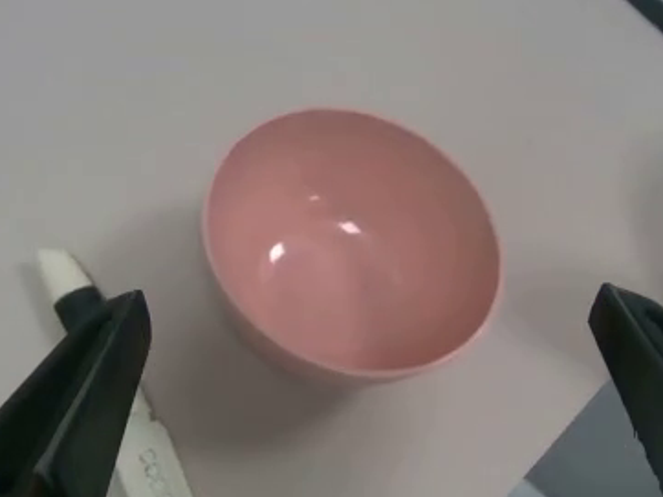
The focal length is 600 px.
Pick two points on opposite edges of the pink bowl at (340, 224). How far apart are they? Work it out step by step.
True span: about 15.4 cm
Edges: (286, 115), (414, 371)
Span in pixels = sqrt((414 - 286)^2 + (371 - 115)^2) = 286 px
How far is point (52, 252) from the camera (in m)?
0.315
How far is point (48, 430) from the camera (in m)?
0.087
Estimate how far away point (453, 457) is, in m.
0.339
